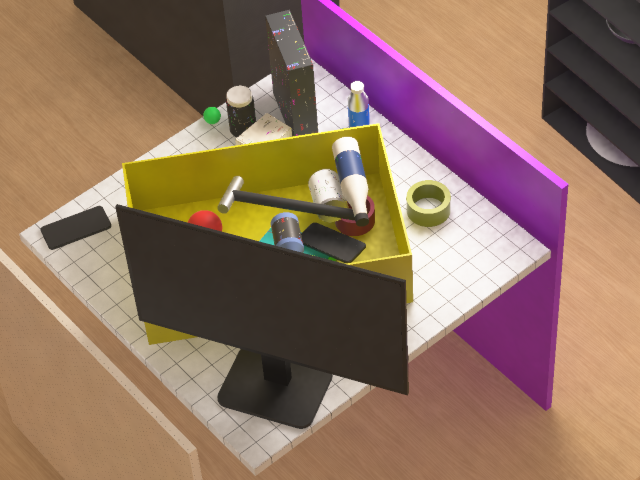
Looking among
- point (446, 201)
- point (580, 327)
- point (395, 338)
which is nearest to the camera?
point (395, 338)

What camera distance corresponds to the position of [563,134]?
5.36 m

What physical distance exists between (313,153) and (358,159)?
0.15 m

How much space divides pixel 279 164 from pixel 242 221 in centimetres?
15.9

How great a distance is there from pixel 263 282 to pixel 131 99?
1.91 meters

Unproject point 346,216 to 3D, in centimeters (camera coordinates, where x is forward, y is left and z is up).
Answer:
(419.5, -6.0, 5.3)

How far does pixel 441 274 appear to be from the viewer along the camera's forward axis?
4233mm

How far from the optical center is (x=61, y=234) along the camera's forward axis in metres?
4.36

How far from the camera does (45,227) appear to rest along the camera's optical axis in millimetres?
4374

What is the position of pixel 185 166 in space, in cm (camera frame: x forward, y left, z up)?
(430.7, 31.1, 17.0)

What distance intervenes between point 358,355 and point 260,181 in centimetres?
70.4

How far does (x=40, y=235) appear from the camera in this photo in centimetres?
437.0

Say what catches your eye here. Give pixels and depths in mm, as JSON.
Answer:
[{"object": "bottle", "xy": [352, 177], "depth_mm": 4196}, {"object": "jar", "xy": [240, 109], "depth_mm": 4449}]

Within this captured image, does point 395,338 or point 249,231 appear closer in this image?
point 395,338

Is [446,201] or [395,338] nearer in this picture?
[395,338]

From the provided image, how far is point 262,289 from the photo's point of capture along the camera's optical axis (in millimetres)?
3782

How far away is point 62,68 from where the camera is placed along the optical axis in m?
5.65

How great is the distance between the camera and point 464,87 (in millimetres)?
5506
